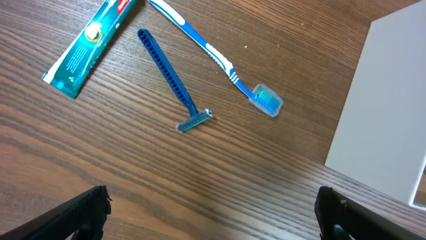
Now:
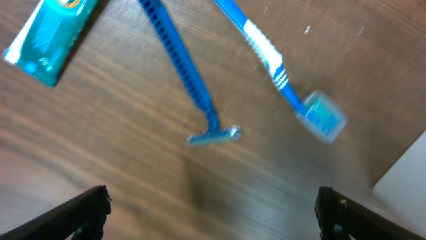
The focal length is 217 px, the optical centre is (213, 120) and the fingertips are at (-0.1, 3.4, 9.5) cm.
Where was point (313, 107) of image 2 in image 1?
[259, 93]
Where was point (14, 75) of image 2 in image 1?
[45, 93]
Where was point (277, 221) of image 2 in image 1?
[255, 196]
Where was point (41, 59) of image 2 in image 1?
[69, 78]
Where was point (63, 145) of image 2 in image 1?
[78, 144]
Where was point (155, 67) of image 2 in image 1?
[149, 79]
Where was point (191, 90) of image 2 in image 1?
[176, 89]
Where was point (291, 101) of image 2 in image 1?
[243, 91]
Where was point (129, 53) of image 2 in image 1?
[130, 71]
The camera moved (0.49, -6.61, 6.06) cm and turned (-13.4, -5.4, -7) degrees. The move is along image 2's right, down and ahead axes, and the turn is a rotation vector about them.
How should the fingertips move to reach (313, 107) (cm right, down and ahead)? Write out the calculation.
Match in image 1: (259, 93)
Lens distortion: small
With the camera's turn undone = (259, 93) rotated by (13.4, 5.4, 7) degrees = (291, 45)
Parallax in y = 45 - 107 = -62 px
Pixels from centre = 45 - 120 = -75 px
Depth = (focal length * move down - pixels from centre * move ahead) / parallax = (217 * (-6.61) - (-75) * 6.06) / (-62) = (-1434.37 - (-454.5)) / (-62) = -979.87 / (-62) = 15.8 cm
Right of the camera = (x - centre x) * depth / focal length = (313 - 213) * 15.8 / 217 = 7.3 cm
Down from the camera = (y - centre y) * depth / focal length = (107 - 120) * 15.8 / 217 = -0.9 cm
Offset = (right, down, depth) - fingertips = (7.3, -0.9, 15.8) - (-0.1, 3.4, 9.5) = (7.4, -4.3, 6.3) cm
If I closed now, would that point be between the fingertips? no
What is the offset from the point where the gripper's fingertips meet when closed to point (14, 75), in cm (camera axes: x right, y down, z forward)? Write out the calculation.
Match in image 1: (45, 93)
Lens distortion: small
With the camera's turn undone = (45, 93) rotated by (13.4, 5.4, 7) degrees = (73, 23)
Parallax in x = 73 - 14 = 59 px
Pixels from centre = 73 - 213 = -140 px
Depth = (focal length * move right - pixels from centre * move ahead) / parallax = (217 * 0.49 - (-140) * 6.06) / 59 = (106.33 - (-848.4)) / 59 = 954.73 / 59 = 16.2 cm
Right of the camera ~ -15.1 cm
Down from the camera ~ -3.4 cm
Offset = (right, down, depth) - fingertips = (-15.1, -3.4, 16.2) - (-0.1, 3.4, 9.5) = (-15.0, -6.8, 6.7) cm
If I closed now, would that point be between the fingertips? no
